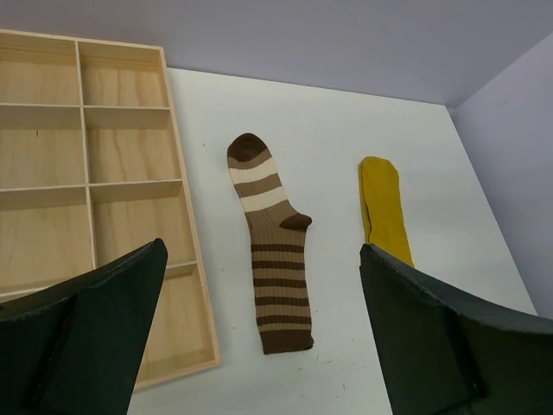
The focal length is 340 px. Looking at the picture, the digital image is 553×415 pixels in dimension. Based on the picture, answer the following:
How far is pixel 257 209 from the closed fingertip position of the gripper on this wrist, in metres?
0.36

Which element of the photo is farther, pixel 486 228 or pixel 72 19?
pixel 486 228

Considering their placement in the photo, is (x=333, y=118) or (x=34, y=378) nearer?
(x=34, y=378)

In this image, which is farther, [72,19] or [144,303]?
[72,19]

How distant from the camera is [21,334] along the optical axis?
6.6 cm

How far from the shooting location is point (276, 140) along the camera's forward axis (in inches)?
22.58

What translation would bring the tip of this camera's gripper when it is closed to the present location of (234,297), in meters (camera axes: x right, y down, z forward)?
(-0.048, 0.098, 0.296)

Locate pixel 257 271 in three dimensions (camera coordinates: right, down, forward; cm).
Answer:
(-2.5, 8.5, 46.5)

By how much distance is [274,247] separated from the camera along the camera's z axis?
0.49 meters

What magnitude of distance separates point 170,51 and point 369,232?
43.0 cm

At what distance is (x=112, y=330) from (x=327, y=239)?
1.479 feet

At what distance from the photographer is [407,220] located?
2.023 ft

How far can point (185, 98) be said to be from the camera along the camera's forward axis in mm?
538

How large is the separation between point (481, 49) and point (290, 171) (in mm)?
462

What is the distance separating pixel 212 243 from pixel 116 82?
11.06 inches

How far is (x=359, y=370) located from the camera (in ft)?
1.54

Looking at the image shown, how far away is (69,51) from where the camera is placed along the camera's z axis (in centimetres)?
46.3

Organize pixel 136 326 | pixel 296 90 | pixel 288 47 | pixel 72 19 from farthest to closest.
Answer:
pixel 296 90, pixel 288 47, pixel 72 19, pixel 136 326

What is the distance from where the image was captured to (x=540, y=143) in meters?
0.67

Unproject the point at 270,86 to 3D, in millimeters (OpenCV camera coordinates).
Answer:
(-8, -224, 617)

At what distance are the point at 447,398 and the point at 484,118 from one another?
34.04 inches

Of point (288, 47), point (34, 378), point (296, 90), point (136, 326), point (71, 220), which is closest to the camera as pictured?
point (34, 378)

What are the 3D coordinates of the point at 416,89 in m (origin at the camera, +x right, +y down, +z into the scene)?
(0.310, -0.263, 0.736)

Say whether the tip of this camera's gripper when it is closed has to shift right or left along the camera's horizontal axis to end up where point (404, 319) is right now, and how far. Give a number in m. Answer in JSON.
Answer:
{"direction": "right", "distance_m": 0.044}

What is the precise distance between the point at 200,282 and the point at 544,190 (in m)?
0.69

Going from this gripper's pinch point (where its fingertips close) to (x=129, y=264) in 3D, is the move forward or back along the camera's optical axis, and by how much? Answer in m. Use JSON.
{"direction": "back", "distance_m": 0.036}

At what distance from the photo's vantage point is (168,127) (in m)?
0.49
